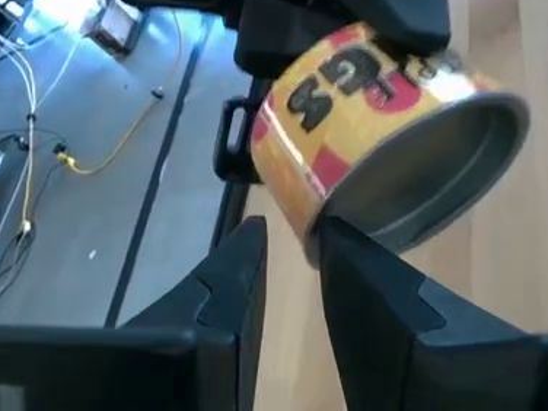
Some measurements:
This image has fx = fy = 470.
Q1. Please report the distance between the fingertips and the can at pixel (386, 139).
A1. Approx. 3.1 centimeters.

